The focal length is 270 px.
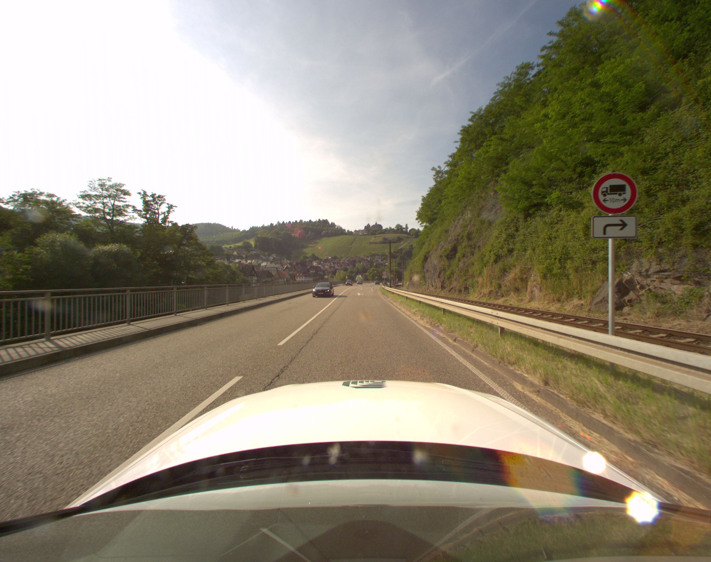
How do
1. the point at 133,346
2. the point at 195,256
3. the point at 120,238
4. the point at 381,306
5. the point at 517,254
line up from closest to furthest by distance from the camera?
the point at 133,346, the point at 381,306, the point at 517,254, the point at 120,238, the point at 195,256

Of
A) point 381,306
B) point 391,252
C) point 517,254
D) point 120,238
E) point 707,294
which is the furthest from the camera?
point 120,238

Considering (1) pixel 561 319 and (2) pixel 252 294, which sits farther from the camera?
(2) pixel 252 294

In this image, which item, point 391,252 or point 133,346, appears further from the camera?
point 391,252

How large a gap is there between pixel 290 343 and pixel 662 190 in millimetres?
15922

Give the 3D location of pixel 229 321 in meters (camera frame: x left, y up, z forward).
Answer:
(5.37, -1.70, 10.93)

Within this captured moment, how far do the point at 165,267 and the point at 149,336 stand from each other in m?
48.6

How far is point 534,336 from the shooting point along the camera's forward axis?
435 centimetres

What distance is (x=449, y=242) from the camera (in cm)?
3398

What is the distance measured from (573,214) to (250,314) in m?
18.7

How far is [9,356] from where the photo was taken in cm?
519

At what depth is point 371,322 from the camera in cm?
996

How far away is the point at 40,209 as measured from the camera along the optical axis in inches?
1404

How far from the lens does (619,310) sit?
11761mm

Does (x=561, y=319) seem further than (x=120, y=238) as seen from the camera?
No

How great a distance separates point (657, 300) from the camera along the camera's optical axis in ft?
34.4

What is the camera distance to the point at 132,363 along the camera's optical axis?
17.4 feet

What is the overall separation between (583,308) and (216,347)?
16.1 m

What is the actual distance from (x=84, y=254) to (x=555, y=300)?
45.6 metres

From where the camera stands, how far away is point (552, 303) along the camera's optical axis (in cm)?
1533

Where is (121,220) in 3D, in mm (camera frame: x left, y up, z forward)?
(40548, 9945, 45206)

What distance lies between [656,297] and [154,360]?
55.0 feet

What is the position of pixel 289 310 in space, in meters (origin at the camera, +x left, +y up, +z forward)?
(3.86, -1.68, 14.50)
